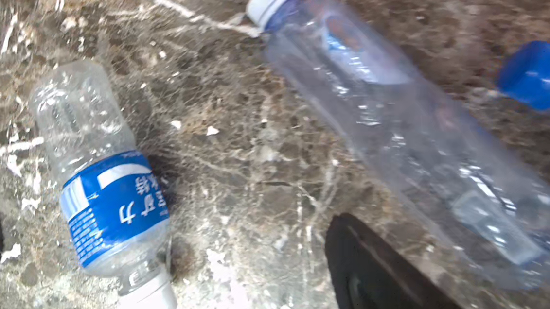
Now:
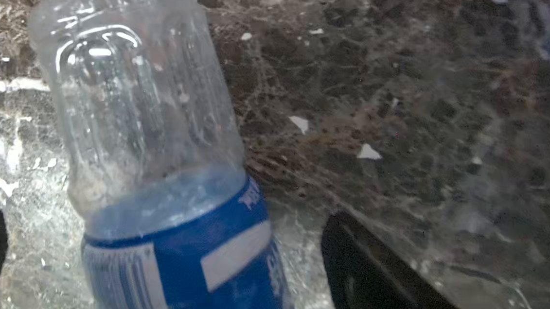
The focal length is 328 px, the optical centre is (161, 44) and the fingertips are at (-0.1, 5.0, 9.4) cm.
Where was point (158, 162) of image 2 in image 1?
[89, 152]
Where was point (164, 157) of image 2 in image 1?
[91, 150]
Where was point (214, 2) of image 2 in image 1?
[125, 72]
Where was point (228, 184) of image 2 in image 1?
[117, 150]
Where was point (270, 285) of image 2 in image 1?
[136, 189]
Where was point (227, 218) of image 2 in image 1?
[112, 161]
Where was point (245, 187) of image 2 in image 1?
[128, 151]
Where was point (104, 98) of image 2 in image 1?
[63, 131]
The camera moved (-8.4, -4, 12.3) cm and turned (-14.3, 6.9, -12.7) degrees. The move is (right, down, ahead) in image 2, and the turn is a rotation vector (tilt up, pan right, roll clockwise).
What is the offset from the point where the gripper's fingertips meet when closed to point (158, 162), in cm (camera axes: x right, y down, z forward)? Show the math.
In image 1: (89, 152)
Lens distortion: small
Corrected for the turn = (89, 152) rotated by (14.3, -6.9, 12.7) degrees = (37, 47)
Shift in x = 37 − 158 = -121 px
Pixels from centre = 37 − 161 = -124 px
Depth = (focal length × move right − pixels from centre × move ahead) ÷ shift = (328 × (-8.4) − (-124) × 12.3) ÷ (-121) = (-2755.2 − (-1525.2)) ÷ (-121) = -1230 ÷ (-121) = 10.2 cm
Right of the camera ≈ -0.1 cm
Down from the camera ≈ 3.4 cm
From the fingertips = (right, down, depth) − fingertips = (-0.1, 3.4, 10.2) − (-0.1, 5.0, 9.4) = (0.0, -1.6, 0.8) cm
If I closed now, would that point be between the fingertips? maybe
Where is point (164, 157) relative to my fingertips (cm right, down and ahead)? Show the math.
In image 1: (91, 150)
Lens distortion: small
Corrected for the turn = (91, 150) rotated by (14.3, -6.9, 12.7) degrees = (40, 46)
Shift in x = 40 − 164 = -124 px
Pixels from centre = 40 − 161 = -121 px
Depth = (focal length × move right − pixels from centre × move ahead) ÷ shift = (328 × (-8.4) − (-121) × 12.3) ÷ (-124) = (-2755.2 − (-1488.3)) ÷ (-124) = -1266.9 ÷ (-124) = 10.2 cm
Right of the camera ≈ 0.1 cm
Down from the camera ≈ 3.3 cm
From the fingertips = (right, down, depth) − fingertips = (0.1, 3.3, 10.2) − (-0.1, 5.0, 9.4) = (0.2, -1.7, 0.8) cm
If I closed now, would that point be between the fingertips? maybe
